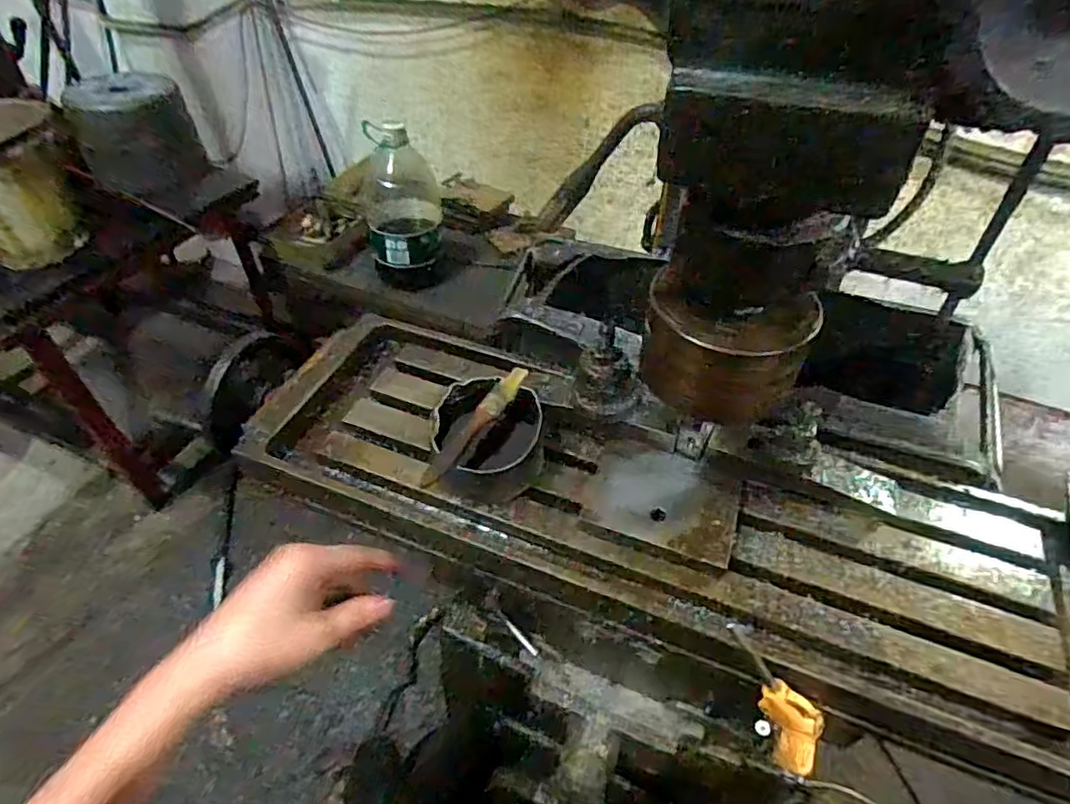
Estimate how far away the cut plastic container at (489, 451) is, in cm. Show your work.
Edge pixels: (486, 377), (486, 503)
Physical size: about 11.7 cm
Apparent size = 503 - 377 = 126 px
Focal length: about 600 px
Depth = focal length * physical size / apparent size = 600 * 11.7 / 126 = 55.7 cm
